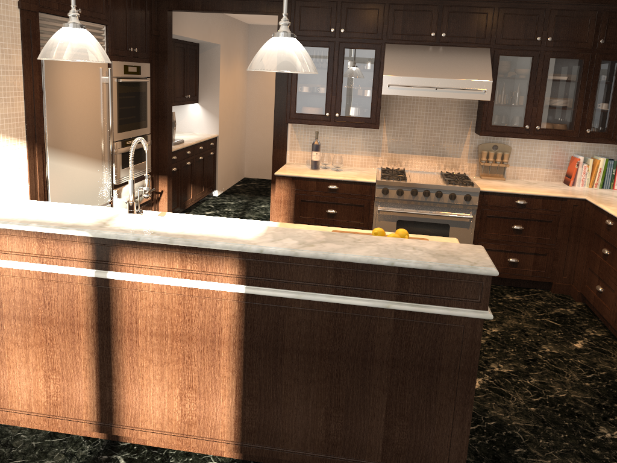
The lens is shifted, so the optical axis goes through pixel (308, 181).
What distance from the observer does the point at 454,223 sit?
4.79m

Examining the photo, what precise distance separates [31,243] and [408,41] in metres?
3.64

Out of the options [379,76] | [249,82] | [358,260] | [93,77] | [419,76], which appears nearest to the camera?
[358,260]

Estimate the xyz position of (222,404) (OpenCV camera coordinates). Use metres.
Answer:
(-0.39, 1.01, 2.40)

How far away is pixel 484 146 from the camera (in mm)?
5172

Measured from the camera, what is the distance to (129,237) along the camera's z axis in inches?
89.9

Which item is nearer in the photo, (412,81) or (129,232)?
(129,232)

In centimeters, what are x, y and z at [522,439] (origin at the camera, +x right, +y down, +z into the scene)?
(111, 135, 278)

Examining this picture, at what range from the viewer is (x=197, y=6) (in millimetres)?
5371

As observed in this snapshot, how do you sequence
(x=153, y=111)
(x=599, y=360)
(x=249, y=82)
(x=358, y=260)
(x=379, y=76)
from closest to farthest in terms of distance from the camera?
1. (x=358, y=260)
2. (x=599, y=360)
3. (x=379, y=76)
4. (x=153, y=111)
5. (x=249, y=82)

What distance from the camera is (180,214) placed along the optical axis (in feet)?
10.9

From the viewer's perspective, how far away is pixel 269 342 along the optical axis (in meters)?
2.31

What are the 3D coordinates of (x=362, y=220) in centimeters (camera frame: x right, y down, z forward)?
(50, 36, 493)

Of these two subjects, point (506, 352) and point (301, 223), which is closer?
point (506, 352)

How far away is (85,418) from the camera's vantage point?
2.52 metres

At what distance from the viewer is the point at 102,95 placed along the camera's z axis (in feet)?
14.7

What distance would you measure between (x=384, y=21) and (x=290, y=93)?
43.1 inches

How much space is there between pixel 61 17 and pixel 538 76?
3972 mm

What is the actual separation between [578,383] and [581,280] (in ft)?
4.82

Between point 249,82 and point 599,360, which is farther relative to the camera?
point 249,82

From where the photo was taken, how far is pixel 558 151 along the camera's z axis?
5.14 m

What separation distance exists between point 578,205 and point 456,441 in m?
3.05

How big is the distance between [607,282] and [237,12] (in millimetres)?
4103
